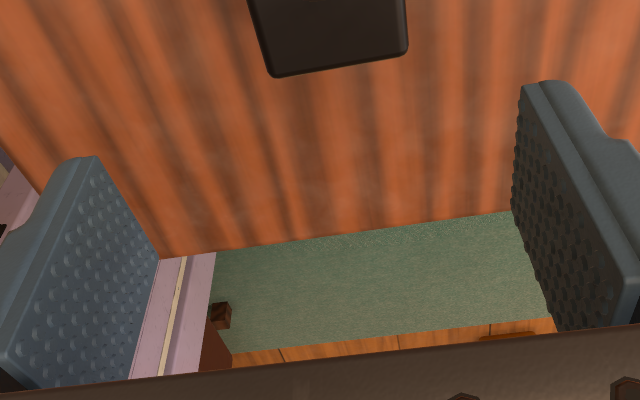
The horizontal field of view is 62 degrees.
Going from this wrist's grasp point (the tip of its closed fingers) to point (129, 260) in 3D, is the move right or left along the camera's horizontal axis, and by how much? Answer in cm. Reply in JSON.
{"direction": "left", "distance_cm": 4.6}

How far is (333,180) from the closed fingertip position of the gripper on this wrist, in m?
0.433

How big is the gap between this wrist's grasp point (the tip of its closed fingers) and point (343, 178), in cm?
43.1

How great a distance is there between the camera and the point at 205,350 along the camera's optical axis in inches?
67.60

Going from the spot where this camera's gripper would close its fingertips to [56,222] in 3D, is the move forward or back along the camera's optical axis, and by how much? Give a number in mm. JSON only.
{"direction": "back", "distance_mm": 23}

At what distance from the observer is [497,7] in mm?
433

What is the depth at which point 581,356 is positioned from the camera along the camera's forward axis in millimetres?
61

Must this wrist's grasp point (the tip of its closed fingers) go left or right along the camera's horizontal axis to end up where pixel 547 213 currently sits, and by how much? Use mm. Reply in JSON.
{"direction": "right", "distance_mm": 46}

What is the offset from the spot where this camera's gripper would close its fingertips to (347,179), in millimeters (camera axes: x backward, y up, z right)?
(-431, 17, 30)

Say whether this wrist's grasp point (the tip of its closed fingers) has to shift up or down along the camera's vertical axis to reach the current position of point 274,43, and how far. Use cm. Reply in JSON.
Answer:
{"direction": "up", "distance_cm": 9.9}

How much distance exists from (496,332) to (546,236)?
235.9cm

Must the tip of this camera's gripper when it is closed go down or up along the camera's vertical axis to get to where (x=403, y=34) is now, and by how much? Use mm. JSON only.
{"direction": "up", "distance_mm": 104}

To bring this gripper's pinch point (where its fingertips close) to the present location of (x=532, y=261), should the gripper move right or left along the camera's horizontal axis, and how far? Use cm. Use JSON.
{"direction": "right", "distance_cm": 5.0}

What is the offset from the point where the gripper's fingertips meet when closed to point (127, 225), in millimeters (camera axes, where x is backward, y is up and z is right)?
(-2, -11, -47)

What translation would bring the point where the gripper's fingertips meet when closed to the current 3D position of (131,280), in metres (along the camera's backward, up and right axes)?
(0.001, -0.024, -0.045)

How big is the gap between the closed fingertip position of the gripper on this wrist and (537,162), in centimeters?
5.1

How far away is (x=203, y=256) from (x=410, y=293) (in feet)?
3.250

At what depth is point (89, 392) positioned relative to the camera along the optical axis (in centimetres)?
7.0

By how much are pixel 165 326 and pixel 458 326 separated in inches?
57.22

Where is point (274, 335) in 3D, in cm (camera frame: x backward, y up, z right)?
(-224.8, -56.9, -19.1)
